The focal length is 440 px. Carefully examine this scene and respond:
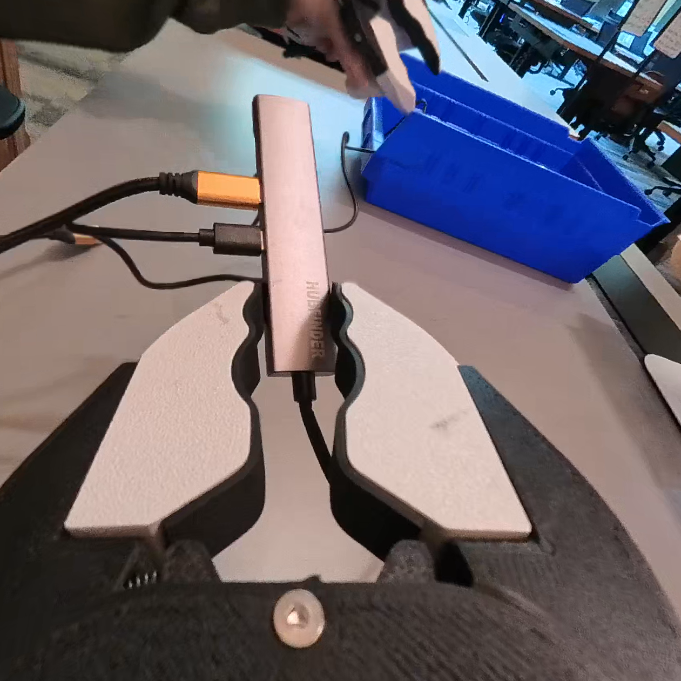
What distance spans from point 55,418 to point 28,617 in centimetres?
17.2

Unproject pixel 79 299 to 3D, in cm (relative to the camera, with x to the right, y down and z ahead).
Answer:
(-15.5, -2.5, 23.9)

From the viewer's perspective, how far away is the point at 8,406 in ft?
0.618

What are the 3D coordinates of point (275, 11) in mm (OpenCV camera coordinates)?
(-60, -288, 358)

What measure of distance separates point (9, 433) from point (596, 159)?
2.154 feet

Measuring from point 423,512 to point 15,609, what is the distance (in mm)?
55

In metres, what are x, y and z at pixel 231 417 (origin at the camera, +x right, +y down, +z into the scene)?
(-0.021, 0.014, 0.080)

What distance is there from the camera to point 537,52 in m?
3.419

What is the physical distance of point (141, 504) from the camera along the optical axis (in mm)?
65

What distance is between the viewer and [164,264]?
11.15 inches

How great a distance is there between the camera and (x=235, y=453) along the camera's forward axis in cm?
7.4

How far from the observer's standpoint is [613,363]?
44.3 cm

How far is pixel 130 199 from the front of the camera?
31.0cm

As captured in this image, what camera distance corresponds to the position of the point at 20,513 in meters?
0.062

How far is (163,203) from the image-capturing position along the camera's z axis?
0.322m

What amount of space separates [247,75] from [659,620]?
65.6 cm

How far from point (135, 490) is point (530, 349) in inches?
15.25

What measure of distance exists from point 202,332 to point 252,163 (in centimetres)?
36.4
